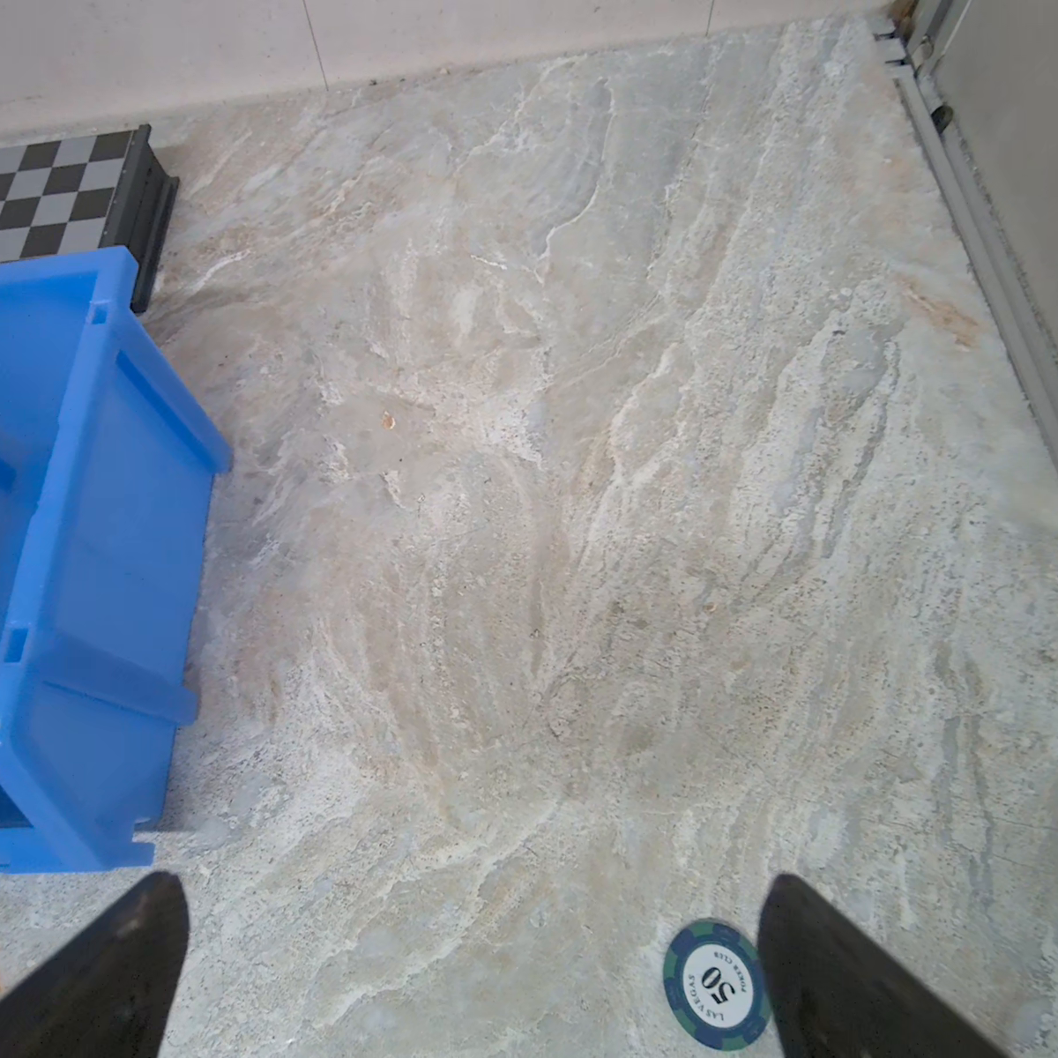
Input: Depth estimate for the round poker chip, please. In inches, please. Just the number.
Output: 9.1
